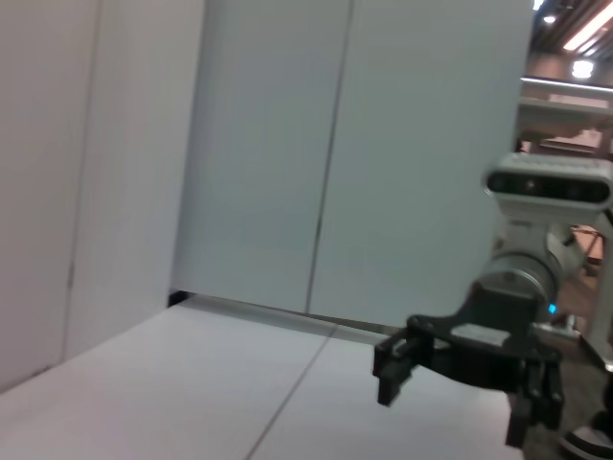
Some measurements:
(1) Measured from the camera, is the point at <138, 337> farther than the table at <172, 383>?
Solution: Yes.
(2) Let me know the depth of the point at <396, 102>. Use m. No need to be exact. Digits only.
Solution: 1.22
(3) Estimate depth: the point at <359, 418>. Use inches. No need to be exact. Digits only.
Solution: 36
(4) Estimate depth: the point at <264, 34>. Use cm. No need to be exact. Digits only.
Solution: 127
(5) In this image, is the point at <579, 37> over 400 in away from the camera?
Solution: No.
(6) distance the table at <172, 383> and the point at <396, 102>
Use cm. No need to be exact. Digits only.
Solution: 71
